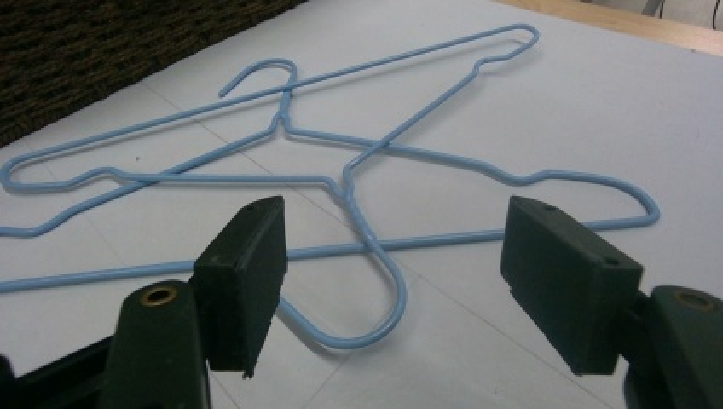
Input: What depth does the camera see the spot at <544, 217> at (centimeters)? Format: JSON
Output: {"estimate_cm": 8.8}
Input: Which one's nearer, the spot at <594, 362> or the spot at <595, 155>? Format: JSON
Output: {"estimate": "spot at <594, 362>"}
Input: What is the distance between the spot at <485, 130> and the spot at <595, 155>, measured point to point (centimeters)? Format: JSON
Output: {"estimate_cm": 6.6}
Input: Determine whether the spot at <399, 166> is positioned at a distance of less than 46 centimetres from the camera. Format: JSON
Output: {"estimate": true}
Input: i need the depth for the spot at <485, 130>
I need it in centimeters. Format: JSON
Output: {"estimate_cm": 24.1}
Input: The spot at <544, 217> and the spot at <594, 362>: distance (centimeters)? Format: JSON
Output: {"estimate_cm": 3.2}
